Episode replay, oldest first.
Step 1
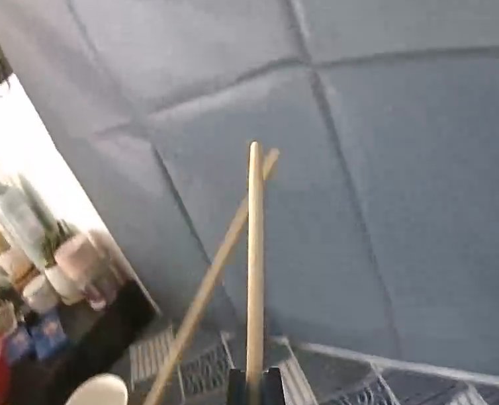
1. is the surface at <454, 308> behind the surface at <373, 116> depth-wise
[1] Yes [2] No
[1]
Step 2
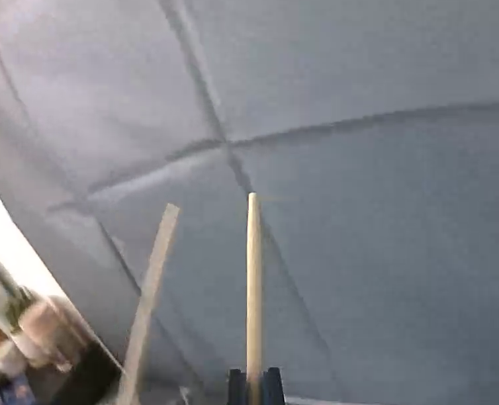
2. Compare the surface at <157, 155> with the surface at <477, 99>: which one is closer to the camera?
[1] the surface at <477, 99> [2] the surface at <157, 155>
[1]
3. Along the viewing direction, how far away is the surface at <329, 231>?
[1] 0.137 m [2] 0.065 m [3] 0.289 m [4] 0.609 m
[3]
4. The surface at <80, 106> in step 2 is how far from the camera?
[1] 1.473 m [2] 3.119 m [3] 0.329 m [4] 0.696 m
[3]
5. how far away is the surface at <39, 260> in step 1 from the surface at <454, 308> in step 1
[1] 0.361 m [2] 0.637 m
[2]
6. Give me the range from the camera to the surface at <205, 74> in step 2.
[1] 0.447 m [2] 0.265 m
[2]
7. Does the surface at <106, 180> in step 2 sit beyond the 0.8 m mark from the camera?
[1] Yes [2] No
[2]
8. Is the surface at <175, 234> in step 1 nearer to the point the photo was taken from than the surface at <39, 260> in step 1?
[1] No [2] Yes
[2]
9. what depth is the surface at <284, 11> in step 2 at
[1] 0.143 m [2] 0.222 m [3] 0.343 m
[2]
